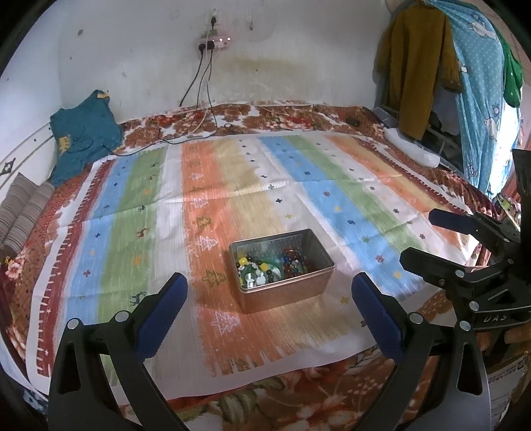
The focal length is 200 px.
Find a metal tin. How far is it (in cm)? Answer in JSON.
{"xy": [282, 292], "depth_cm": 27.4}
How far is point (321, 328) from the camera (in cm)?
25.6
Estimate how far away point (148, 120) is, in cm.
86.1
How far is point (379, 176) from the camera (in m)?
0.681
